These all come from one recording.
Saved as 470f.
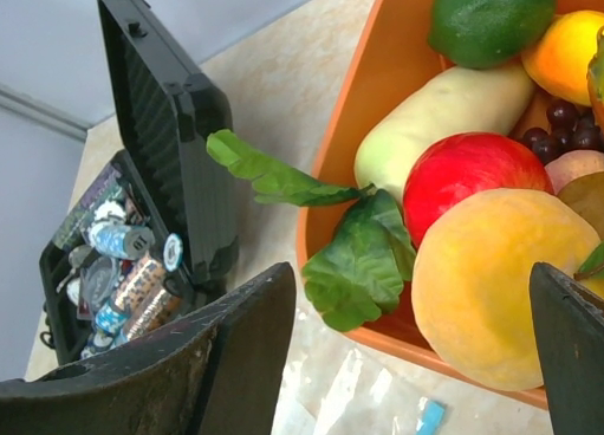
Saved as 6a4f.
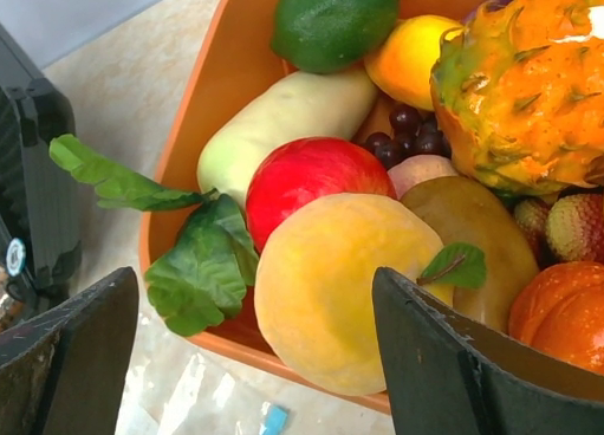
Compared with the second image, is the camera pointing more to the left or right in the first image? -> left
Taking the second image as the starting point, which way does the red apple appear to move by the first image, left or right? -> right
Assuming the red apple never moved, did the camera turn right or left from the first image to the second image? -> right
